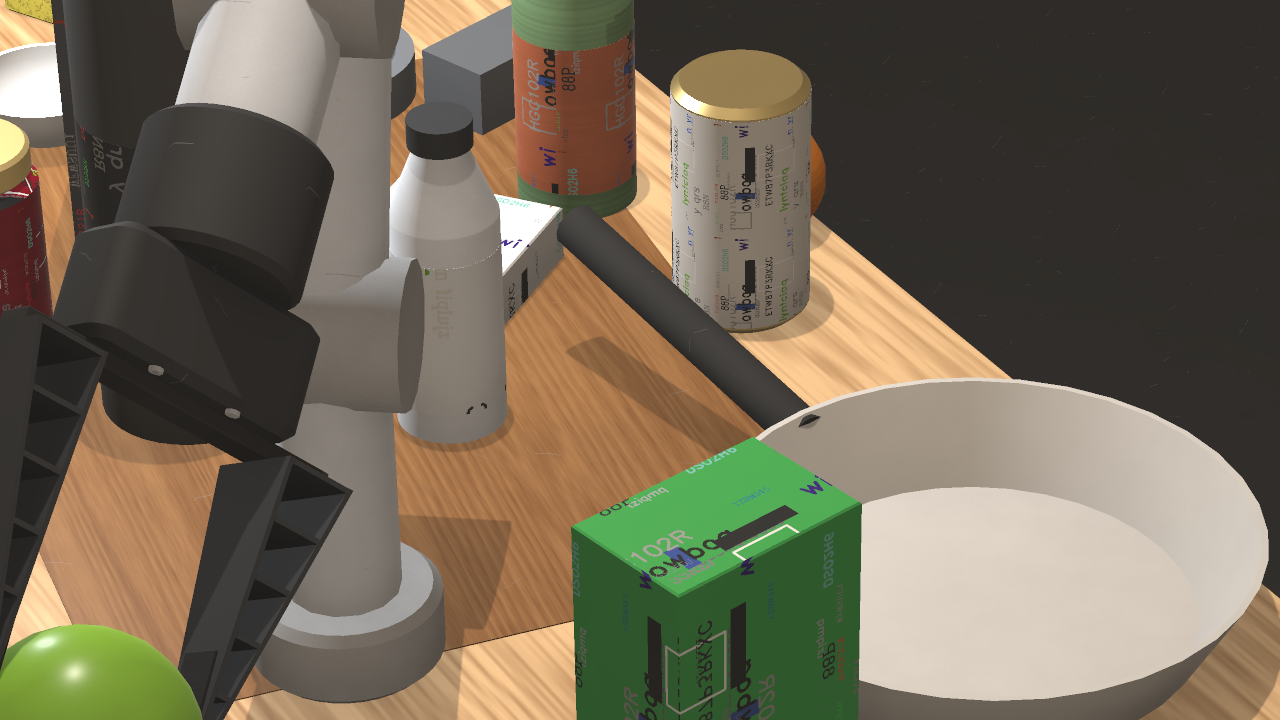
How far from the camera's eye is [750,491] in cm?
157.3

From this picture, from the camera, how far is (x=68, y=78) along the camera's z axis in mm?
1922

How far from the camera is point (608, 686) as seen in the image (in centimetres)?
157.7

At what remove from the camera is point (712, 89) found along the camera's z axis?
1.925 metres

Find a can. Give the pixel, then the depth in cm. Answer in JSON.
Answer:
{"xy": [742, 187], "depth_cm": 192.7}

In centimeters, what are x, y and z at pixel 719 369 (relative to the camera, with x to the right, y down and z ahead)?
(3.6, 0.4, 185.9)

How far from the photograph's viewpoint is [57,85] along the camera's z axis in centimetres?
217.1

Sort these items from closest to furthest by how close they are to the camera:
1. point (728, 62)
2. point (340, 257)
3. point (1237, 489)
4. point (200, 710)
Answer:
point (200, 710) < point (340, 257) < point (1237, 489) < point (728, 62)

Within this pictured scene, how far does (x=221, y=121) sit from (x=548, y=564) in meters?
0.512

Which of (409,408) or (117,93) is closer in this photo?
(409,408)

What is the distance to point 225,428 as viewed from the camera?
1.346 meters

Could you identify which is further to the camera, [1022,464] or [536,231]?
[536,231]

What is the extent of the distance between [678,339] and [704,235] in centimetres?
8.7

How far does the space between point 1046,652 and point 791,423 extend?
162mm

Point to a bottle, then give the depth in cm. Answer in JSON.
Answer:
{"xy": [455, 275], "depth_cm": 185.0}

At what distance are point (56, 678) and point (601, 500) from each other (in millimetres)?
618

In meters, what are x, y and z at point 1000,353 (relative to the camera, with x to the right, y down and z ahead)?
(0.287, -0.005, 3.301)

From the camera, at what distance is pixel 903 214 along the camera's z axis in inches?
137.32

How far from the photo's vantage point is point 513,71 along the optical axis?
6.735 ft
